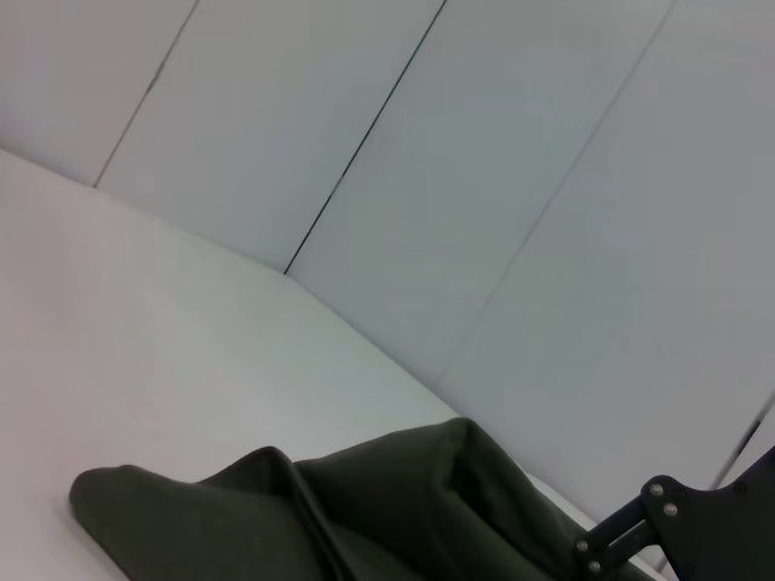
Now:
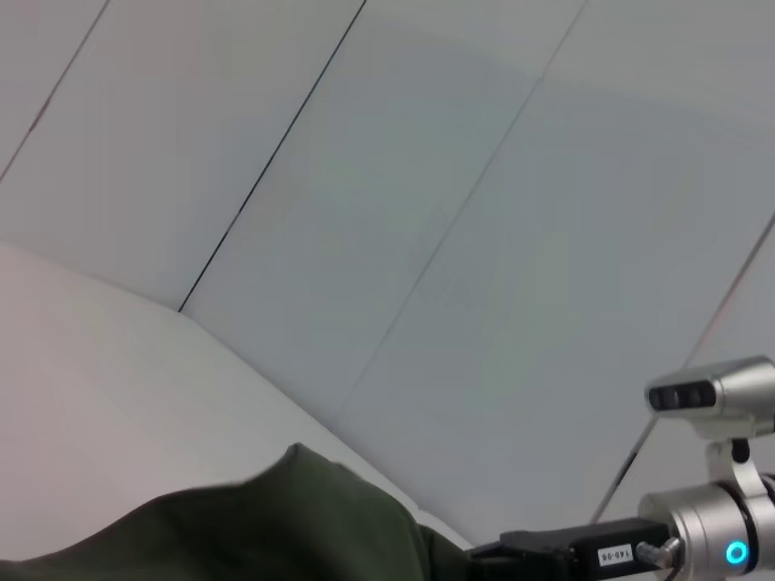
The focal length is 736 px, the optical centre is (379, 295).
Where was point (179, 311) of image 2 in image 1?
[285, 273]
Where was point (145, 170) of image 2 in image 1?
[254, 132]
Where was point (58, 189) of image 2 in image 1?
[173, 150]
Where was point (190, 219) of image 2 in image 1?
[295, 182]
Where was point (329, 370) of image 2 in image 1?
[431, 333]
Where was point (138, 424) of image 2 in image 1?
[251, 368]
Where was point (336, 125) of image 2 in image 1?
[440, 85]
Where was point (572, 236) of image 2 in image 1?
[693, 194]
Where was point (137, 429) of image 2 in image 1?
[251, 372]
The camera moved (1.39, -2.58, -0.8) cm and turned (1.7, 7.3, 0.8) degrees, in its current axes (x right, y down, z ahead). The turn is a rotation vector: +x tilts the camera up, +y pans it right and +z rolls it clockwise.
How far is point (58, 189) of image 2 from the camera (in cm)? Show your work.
Match in image 1: (173, 150)
Lens distortion: small
With the camera's turn undone = (173, 150) rotated by (-1.7, -7.3, -0.8) degrees = (67, 170)
Parallax in y = 170 - 189 = -19 px
Pixels from centre = 170 - 295 = -125 px
Depth = (focal length × move down - pixels from centre × move ahead) / parallax = (736 × (-2.58) - (-125) × (-0.8)) / (-19) = (-1898.88 - 100) / (-19) = -1998.88 / (-19) = 105.2 cm
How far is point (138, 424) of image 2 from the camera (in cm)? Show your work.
Match in image 1: (251, 368)
Lens distortion: small
With the camera's turn undone = (251, 368) rotated by (-1.7, -7.3, -0.8) degrees = (152, 395)
Parallax in y = 395 - 424 = -29 px
Pixels from centre = 395 - 295 = 100 px
Depth = (focal length × move down - pixels from centre × move ahead) / parallax = (736 × (-2.58) - 100 × (-0.8)) / (-29) = (-1898.88 - (-80)) / (-29) = -1818.88 / (-29) = 62.7 cm
